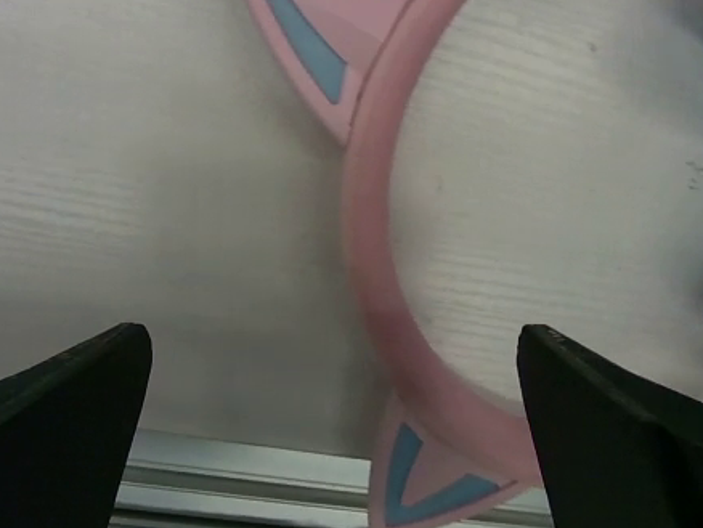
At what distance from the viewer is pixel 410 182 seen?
7.48 inches

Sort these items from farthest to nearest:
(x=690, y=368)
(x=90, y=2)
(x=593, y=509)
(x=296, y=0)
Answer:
(x=690, y=368) > (x=90, y=2) > (x=296, y=0) > (x=593, y=509)

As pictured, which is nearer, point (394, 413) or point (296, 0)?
point (296, 0)

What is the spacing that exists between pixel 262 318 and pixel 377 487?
61 mm

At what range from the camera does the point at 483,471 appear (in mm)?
186

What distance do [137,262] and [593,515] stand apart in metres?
0.138

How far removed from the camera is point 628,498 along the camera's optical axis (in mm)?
89

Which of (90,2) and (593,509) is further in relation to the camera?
(90,2)

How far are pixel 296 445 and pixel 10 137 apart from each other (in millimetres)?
125

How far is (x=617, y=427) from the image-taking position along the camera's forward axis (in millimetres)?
92

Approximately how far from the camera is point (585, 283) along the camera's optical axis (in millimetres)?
206

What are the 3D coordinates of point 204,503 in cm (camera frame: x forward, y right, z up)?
(20.3, -4.8, -7.8)

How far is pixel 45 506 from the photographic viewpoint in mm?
101

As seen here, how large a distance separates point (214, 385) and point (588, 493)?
0.124 m

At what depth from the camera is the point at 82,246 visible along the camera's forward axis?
0.594ft

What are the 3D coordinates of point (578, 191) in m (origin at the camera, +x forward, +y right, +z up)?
(0.198, 0.072, 0.023)

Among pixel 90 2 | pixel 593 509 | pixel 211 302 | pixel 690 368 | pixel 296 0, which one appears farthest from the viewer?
pixel 690 368

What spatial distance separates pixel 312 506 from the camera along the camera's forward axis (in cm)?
20.9

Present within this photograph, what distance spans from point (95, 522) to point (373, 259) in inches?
3.44

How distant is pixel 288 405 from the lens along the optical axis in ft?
0.659

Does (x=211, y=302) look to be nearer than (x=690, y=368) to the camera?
Yes

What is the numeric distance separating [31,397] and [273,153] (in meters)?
0.103

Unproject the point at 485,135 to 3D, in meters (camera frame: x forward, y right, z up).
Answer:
(0.190, 0.041, 0.039)
